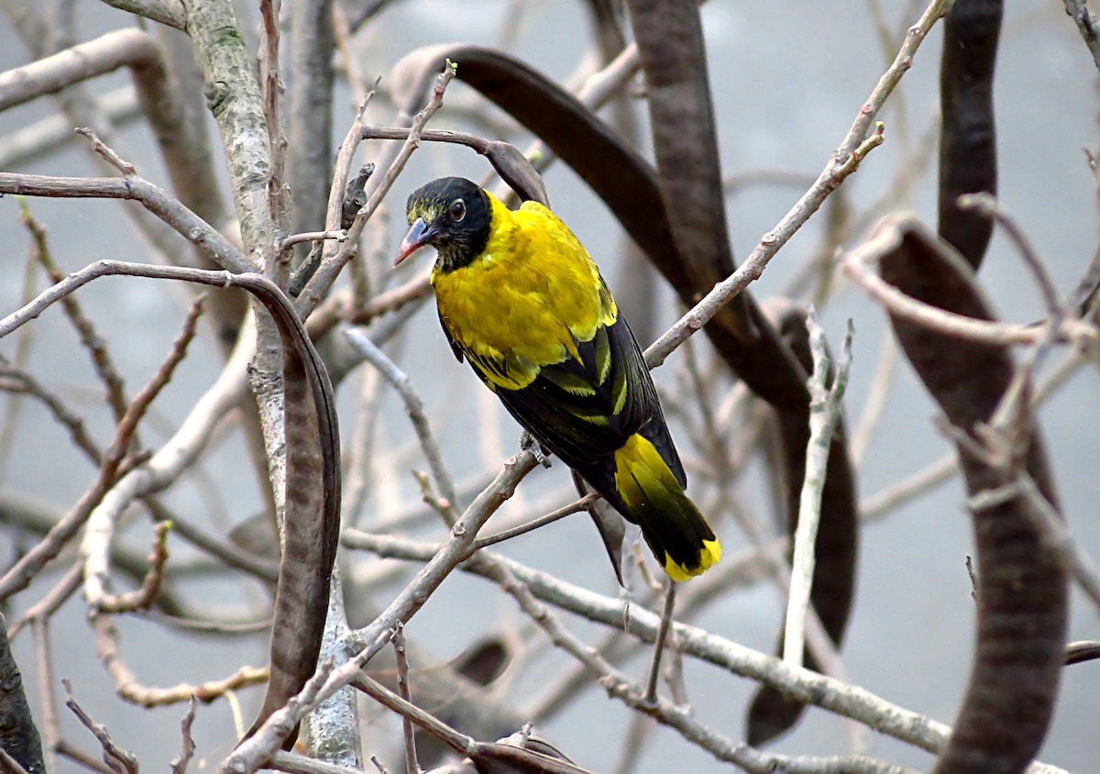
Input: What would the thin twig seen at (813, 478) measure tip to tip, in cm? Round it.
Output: About 17cm.
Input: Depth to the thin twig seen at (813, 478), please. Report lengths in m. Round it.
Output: About 0.83m.
